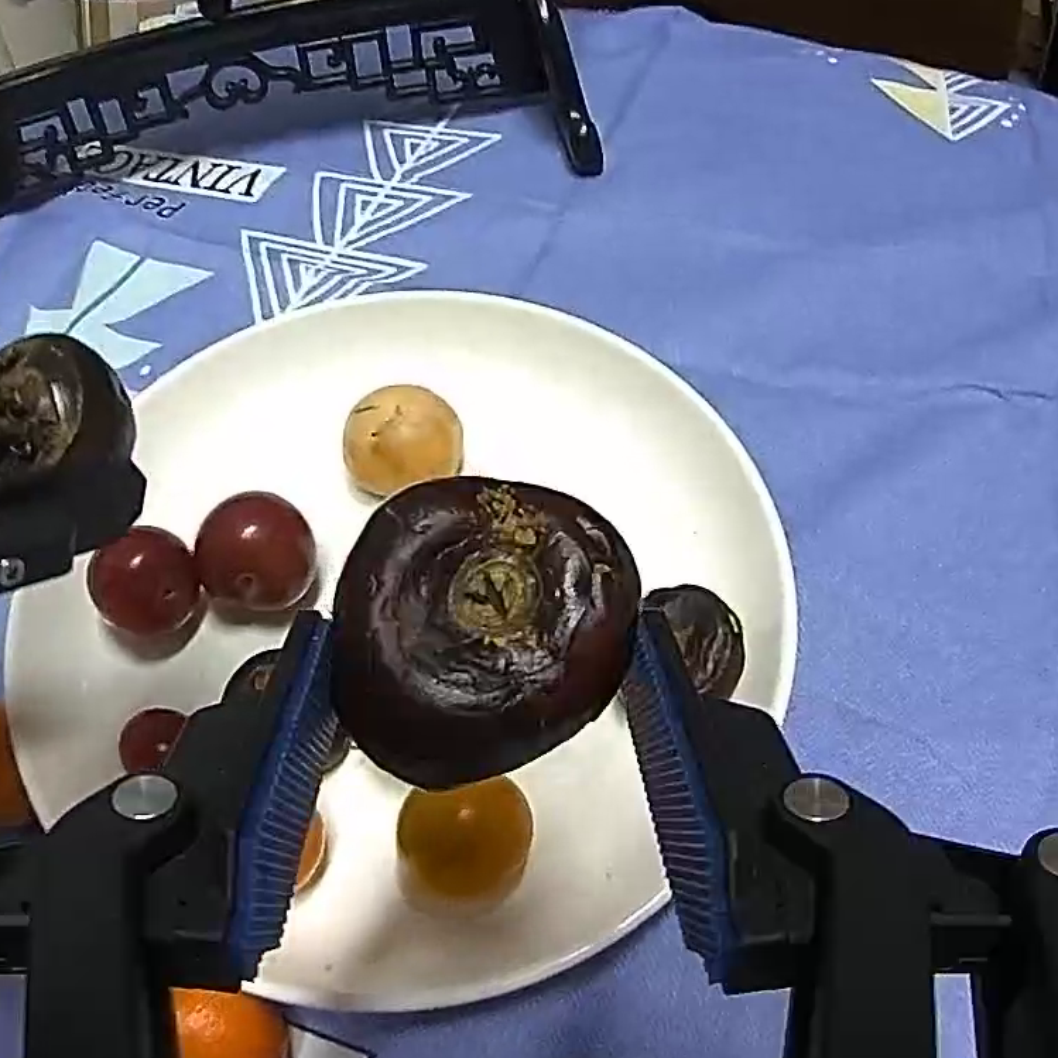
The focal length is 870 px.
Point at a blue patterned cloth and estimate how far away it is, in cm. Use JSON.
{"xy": [1009, 353], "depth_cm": 33.3}
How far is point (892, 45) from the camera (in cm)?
95.5
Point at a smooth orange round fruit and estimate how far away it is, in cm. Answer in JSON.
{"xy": [232, 1036], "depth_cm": 17.5}
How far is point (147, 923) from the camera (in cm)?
6.1
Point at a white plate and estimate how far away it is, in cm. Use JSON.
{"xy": [561, 404], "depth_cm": 32.4}
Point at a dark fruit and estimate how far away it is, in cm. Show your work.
Pixel: (482, 609)
Endpoints: (455, 786), (506, 482)
Size in pixels = sqrt((506 - 455)**2 + (786 - 482)**2) = 308 px
Physical size ~ 4.3 cm
Depth = focal length * physical size / size in pixels = 870 * 4.3 / 308 = 12.1 cm
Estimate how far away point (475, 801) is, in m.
0.209
